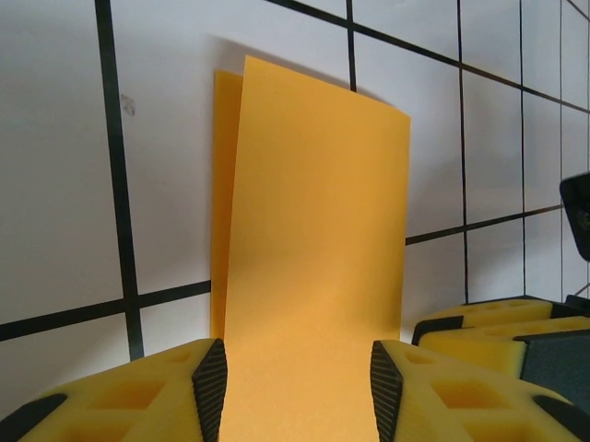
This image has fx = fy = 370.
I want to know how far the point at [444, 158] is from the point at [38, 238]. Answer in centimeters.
19.8
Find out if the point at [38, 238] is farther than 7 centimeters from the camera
Yes
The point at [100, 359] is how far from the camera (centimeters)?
9.8
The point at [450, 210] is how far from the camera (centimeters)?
21.6
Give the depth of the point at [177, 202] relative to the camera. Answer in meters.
0.111
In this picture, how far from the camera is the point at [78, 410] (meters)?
0.060
